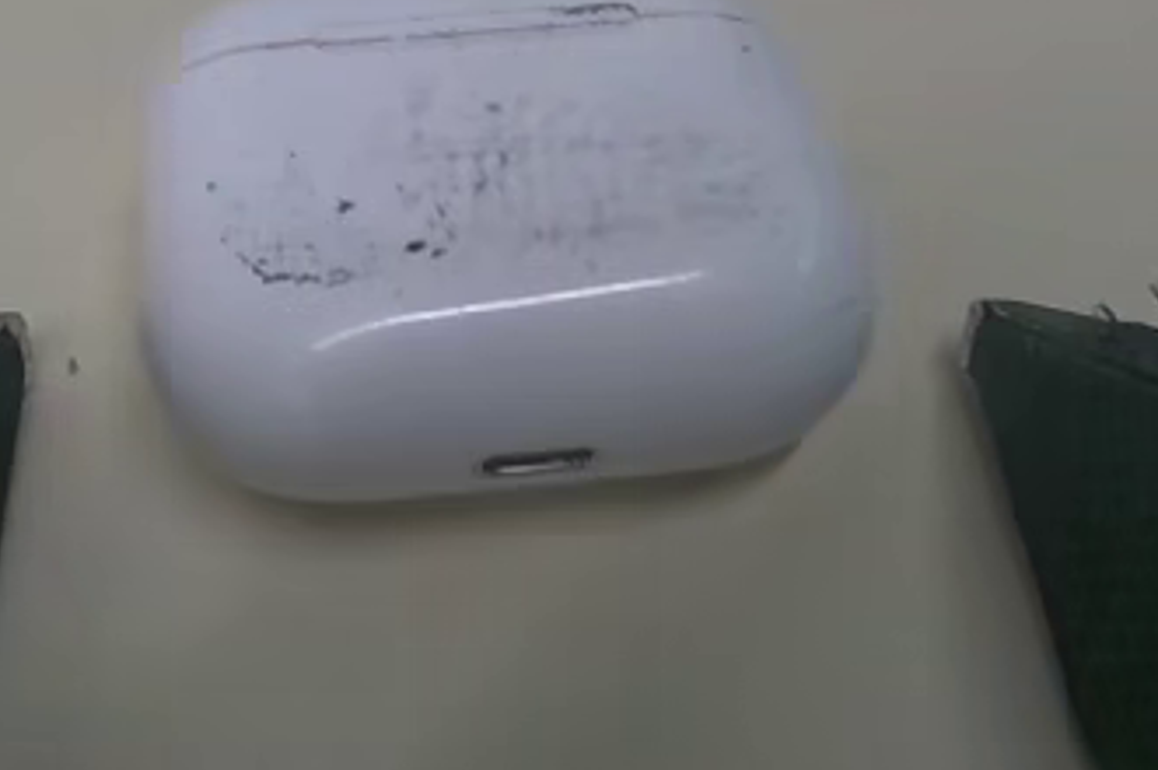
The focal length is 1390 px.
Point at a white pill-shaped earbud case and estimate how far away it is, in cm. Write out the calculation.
Location: (502, 229)
Endpoints: (149, 254), (850, 204)
Size in pixels = √((850 − 149)² + (254 − 204)²) = 703 px
Physical size ≈ 4.7 cm
Depth = focal length × physical size / size in pixels = 1390 × 4.7 / 703 = 9.3 cm
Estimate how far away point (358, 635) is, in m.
0.095
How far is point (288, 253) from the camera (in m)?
0.088
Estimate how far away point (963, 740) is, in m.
0.090
